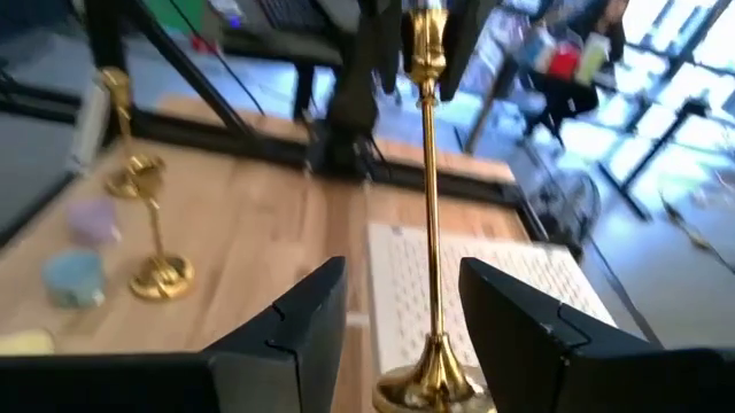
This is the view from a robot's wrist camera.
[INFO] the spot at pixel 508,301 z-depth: 8 centimeters
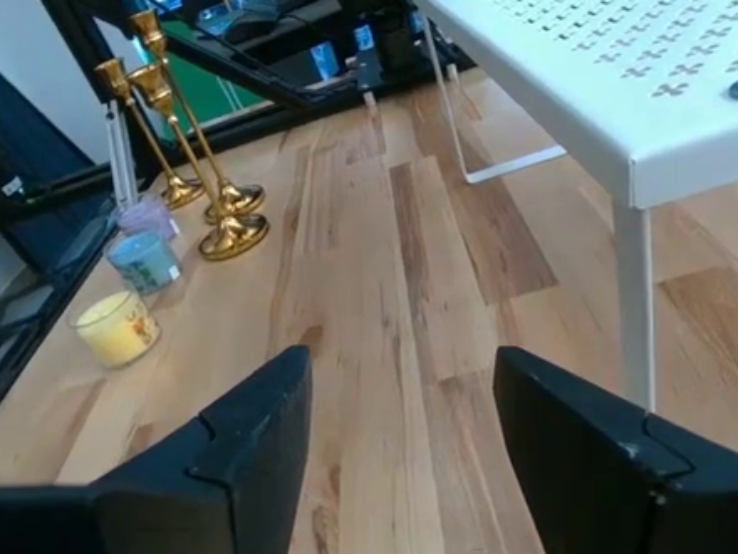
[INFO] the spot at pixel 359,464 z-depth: 26 centimeters
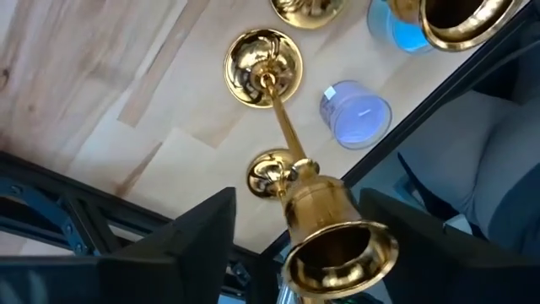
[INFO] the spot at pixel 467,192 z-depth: 56 centimeters
